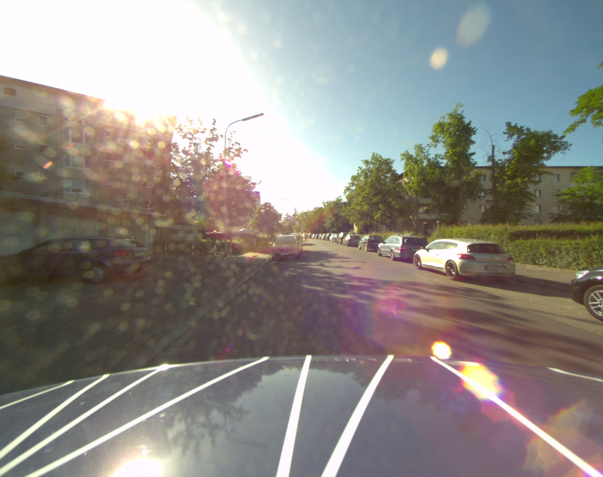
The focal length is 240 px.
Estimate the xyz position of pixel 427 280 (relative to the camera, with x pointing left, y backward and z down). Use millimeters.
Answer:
(-4499, -8475, 1478)

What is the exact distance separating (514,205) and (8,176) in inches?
1934

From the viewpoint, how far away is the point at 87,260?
728cm

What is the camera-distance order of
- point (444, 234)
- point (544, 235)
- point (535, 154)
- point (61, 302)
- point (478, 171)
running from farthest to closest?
point (478, 171) > point (535, 154) > point (444, 234) > point (544, 235) > point (61, 302)

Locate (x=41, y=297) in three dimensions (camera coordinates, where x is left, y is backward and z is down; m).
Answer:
(6.77, -6.60, 1.53)

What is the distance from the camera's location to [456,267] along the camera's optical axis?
744 centimetres

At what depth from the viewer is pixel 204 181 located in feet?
63.6

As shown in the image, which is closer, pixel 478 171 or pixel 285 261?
pixel 285 261

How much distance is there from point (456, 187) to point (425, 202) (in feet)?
35.0

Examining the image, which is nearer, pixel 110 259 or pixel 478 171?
pixel 110 259

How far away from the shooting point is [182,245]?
17504mm

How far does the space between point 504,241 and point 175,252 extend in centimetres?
1994

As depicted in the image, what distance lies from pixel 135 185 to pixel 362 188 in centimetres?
3673

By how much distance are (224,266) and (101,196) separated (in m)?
25.1

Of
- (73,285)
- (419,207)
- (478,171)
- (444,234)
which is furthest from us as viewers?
(419,207)

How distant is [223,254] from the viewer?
1766cm

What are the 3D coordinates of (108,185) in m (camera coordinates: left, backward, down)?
(21.72, -28.04, -6.01)

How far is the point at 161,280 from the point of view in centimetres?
865

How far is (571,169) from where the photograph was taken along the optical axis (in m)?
41.3

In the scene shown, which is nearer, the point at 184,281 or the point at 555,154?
the point at 184,281

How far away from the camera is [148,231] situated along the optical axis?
15.8m

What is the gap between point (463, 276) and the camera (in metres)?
7.25

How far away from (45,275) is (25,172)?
27746 mm
